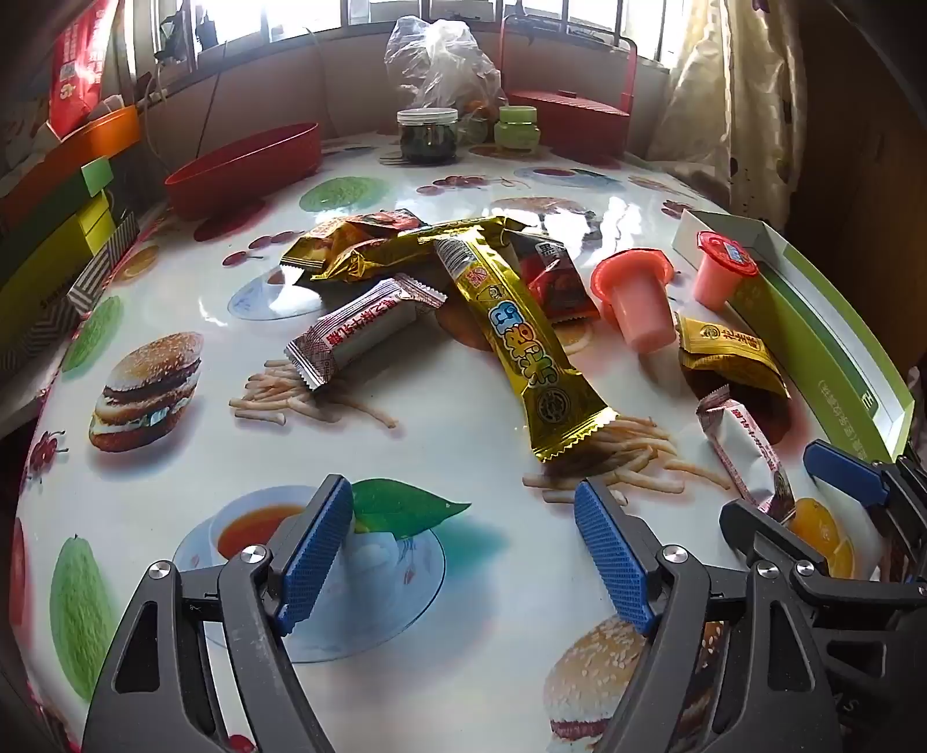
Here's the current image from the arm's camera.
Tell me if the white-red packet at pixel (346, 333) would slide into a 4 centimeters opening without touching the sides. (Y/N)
Y

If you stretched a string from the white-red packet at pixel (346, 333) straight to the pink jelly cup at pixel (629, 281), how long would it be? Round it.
approx. 13 centimeters

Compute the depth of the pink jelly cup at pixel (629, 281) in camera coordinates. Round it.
approx. 15 centimeters

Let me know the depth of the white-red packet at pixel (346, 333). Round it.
approx. 15 centimeters

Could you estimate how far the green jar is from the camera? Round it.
approx. 35 centimeters

